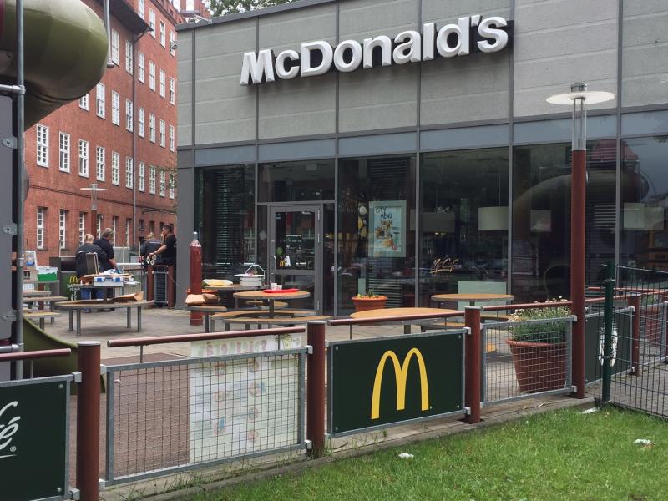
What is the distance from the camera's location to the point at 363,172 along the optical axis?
14.5m

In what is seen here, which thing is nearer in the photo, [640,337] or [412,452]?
[412,452]

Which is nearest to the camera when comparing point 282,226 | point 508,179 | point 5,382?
point 5,382

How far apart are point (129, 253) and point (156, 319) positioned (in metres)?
13.1

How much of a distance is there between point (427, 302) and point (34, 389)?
10.5 m

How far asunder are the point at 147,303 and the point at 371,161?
16.9ft

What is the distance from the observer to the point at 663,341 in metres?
8.05

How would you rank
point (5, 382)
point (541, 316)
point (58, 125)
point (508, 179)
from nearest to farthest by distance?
point (5, 382) < point (541, 316) < point (508, 179) < point (58, 125)

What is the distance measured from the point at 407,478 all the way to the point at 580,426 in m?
2.12

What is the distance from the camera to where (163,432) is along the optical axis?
4637 millimetres

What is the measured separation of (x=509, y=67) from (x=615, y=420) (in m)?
8.09

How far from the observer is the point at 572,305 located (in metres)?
7.28

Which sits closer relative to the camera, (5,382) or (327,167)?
(5,382)

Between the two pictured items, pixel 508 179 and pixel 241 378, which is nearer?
pixel 241 378

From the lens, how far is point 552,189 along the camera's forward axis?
1259 cm

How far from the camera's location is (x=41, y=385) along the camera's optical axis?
12.5 ft

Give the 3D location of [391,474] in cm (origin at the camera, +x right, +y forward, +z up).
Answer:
(39, 488, -152)

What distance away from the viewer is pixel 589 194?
12.2 m

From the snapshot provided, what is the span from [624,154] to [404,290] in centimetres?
465

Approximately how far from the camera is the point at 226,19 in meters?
16.0

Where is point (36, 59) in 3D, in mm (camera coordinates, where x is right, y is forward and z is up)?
(-2463, 5965, 1579)

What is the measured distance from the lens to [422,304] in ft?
45.1

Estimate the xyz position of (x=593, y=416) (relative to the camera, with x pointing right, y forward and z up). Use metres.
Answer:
(2.36, 6.57, -1.51)
